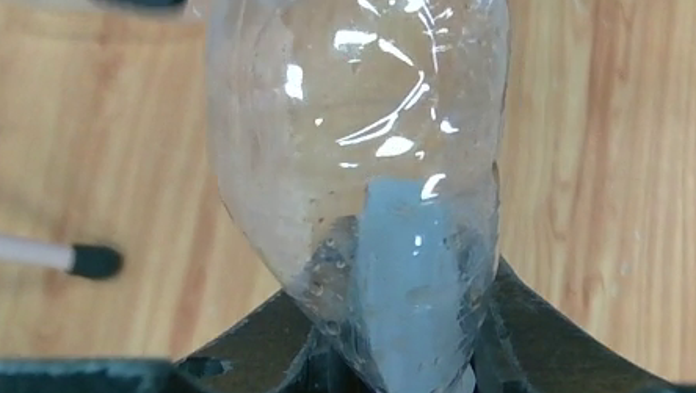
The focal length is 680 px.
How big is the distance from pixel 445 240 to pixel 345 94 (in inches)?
0.83

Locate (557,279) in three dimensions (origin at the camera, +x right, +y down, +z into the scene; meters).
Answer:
(0.097, 0.038, 0.308)

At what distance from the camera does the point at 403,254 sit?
81 mm

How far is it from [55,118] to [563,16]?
31.7 centimetres

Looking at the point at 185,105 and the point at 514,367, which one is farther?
the point at 185,105

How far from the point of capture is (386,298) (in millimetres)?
81

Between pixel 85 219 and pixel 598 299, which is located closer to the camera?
pixel 598 299

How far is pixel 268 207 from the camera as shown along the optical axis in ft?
0.284

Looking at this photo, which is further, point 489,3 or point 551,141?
point 551,141

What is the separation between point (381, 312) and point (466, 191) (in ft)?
0.059

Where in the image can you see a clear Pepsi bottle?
(361,88)

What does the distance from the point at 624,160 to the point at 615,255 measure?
45 mm

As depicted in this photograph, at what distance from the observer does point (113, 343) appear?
39.4cm

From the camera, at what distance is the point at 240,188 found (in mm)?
89

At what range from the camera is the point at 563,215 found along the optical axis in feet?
1.023

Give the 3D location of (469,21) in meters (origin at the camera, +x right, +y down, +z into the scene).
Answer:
(0.015, -0.022, 0.082)

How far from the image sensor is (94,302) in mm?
405

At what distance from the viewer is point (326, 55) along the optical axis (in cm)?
8.0
